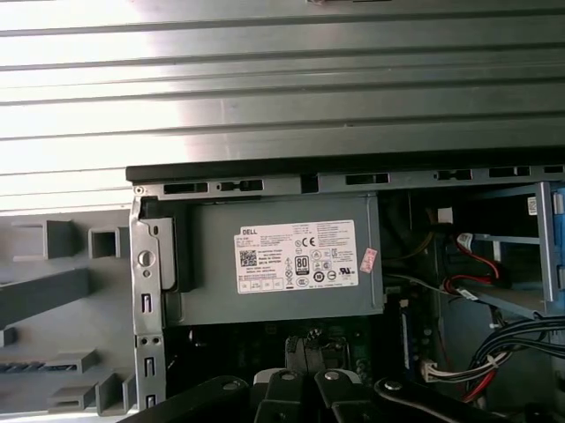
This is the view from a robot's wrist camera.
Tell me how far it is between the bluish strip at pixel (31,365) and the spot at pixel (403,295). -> 39.0 cm.
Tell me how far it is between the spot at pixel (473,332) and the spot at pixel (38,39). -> 57.4 cm.
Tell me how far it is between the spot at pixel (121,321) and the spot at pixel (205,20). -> 34.2 cm.
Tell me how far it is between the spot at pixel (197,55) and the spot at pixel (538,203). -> 35.1 cm.
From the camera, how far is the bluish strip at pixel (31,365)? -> 35.7 cm.
